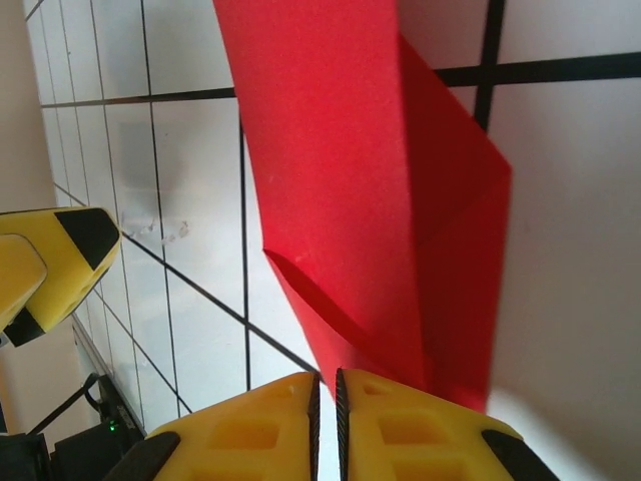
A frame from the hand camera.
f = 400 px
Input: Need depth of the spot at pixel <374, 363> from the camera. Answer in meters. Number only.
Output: 0.096
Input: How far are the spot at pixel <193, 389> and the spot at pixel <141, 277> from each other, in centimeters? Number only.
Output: 9.9
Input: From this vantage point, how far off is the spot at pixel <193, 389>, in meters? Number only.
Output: 0.254
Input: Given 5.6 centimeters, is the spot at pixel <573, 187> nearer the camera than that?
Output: No.
